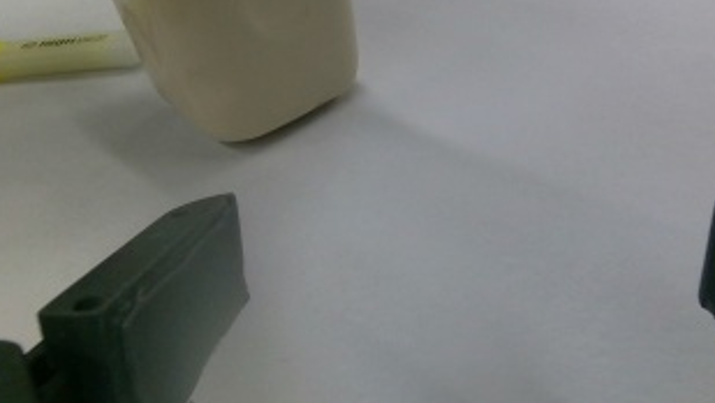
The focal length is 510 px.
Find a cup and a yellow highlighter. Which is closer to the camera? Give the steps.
Cup: at (239, 12), depth: about 18.0 cm
Yellow highlighter: at (28, 52), depth: about 26.8 cm
Comparison: 18.0 < 26.8
Answer: cup
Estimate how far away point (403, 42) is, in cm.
28.3
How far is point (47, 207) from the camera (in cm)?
19.7
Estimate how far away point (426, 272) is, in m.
0.165
